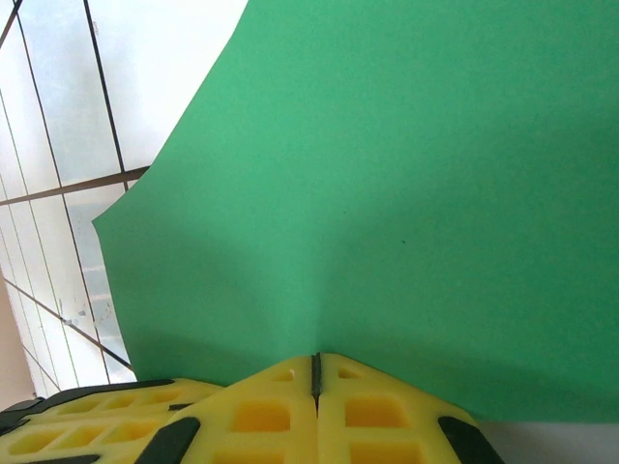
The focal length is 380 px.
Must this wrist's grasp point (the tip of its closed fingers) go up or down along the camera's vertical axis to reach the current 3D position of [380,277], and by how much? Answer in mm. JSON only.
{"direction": "up", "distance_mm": 26}

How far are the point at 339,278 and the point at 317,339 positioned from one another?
0.061 feet

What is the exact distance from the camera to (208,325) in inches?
4.84

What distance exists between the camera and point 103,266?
0.203m

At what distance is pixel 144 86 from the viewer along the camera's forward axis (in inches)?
5.02

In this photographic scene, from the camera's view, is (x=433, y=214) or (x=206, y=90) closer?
(x=433, y=214)

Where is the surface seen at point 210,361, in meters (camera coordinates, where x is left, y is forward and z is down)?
(0.033, 0.127, 0.042)

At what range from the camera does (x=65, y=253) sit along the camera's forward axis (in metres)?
0.255

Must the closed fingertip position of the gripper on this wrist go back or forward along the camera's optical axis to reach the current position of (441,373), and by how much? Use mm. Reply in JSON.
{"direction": "back", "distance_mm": 23}

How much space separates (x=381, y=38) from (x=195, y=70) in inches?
2.43

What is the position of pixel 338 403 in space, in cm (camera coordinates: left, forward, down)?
(-0.5, 6.7, 3.0)

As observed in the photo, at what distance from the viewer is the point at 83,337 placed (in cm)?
27.1

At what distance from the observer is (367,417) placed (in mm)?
72

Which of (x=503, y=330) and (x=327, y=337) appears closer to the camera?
(x=503, y=330)

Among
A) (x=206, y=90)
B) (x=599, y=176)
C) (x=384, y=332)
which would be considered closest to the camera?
(x=599, y=176)

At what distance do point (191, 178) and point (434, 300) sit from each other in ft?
0.254

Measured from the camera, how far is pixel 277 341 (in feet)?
0.332

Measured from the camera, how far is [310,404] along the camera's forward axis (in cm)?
6.7

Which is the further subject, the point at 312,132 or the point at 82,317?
the point at 82,317

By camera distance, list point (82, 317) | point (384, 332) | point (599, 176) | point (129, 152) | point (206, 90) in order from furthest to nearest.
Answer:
point (82, 317), point (129, 152), point (206, 90), point (384, 332), point (599, 176)

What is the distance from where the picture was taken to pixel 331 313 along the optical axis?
0.086m

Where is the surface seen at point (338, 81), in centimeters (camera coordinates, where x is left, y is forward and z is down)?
(-0.5, 7.2, -2.9)

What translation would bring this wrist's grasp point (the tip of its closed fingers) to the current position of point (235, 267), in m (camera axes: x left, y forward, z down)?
(0.022, 0.013, -0.026)

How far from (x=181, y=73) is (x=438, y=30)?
80mm

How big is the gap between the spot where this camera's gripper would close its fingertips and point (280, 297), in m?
0.021

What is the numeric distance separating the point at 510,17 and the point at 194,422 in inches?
3.01

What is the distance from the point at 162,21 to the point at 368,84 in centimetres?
7.9
